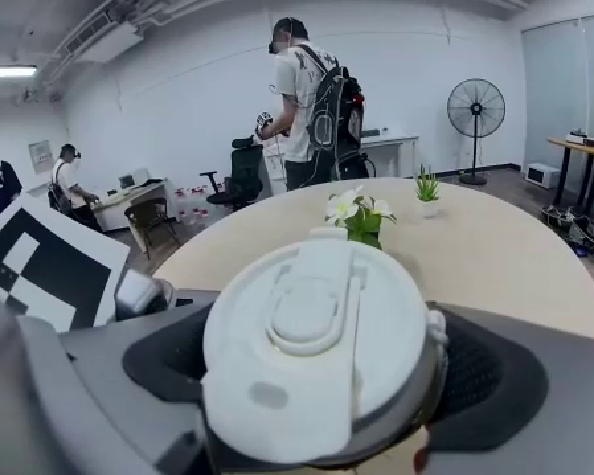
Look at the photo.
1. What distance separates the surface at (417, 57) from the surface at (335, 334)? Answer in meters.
Approximately 3.12 metres.
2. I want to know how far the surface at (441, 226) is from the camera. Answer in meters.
Approximately 0.39 metres.
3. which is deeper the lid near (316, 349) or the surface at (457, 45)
The surface at (457, 45).
